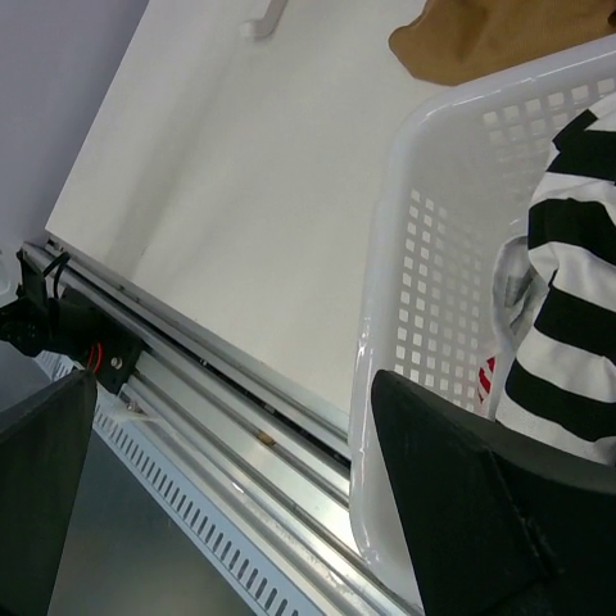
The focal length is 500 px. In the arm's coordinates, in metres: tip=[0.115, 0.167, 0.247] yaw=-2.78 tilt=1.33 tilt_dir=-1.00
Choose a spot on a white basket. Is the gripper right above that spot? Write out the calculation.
White basket: at (469, 154)
Spot straight below the gripper: (479, 450)
Offset right in the picture: about 0.046 m
Offset up in the picture: about 0.157 m
Picture right, in the arm's axes = (cos(yaw), sin(yaw)) = (cos(-2.78), sin(-2.78)) = (-0.935, -0.354)
Picture up, in the arm's axes = (-sin(yaw), cos(yaw)) = (0.354, -0.935)
Move = offset right * picture right + offset up * picture up = 0.046 * (-0.935, -0.354) + 0.157 * (0.354, -0.935) = (0.013, -0.163) m
New position = tip + move = (0.115, 0.167) + (0.013, -0.163) = (0.128, 0.004) m
Distance to move = sqrt(0.013^2 + (-0.163)^2) = 0.164 m
Lined up (within 0.02 m)? 0.164 >= 0.02, so no
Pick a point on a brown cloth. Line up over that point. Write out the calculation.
Brown cloth: at (460, 41)
Spot straight below the gripper: (479, 450)
Offset right in the picture: about 0.048 m, ignoring height (the point only appears left of the landing spot because of the viewpoint)
Offset up in the picture: about 0.291 m
Picture right, in the arm's axes = (cos(yaw), sin(yaw)) = (cos(-2.78), sin(-2.78)) = (-0.935, -0.354)
Picture up, in the arm's axes = (-sin(yaw), cos(yaw)) = (0.354, -0.935)
Move = offset right * picture right + offset up * picture up = 0.048 * (-0.935, -0.354) + 0.291 * (0.354, -0.935) = (0.058, -0.289) m
New position = tip + move = (0.115, 0.167) + (0.058, -0.289) = (0.173, -0.122) m
Distance to move = sqrt(0.058^2 + (-0.289)^2) = 0.295 m
Lined up before the move (within 0.02 m)? 0.295 >= 0.02, so no
